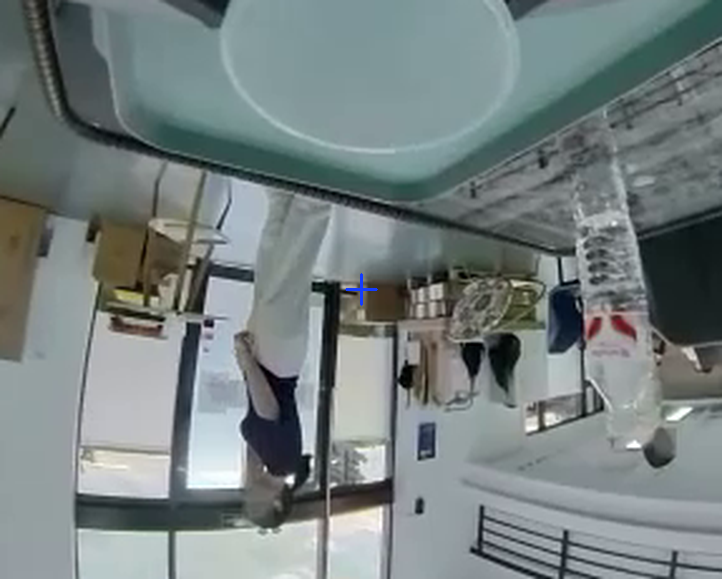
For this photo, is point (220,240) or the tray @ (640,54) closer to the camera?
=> tray @ (640,54)
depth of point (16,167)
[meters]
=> 1.86
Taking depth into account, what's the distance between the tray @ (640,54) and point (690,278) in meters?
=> 1.11
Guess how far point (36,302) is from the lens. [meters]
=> 2.74
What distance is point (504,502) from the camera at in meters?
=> 4.23
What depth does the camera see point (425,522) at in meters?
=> 4.42
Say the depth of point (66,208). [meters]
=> 2.59
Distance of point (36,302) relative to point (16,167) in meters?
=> 1.37
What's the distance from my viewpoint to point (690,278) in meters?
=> 0.91
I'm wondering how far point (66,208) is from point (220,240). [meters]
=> 1.82
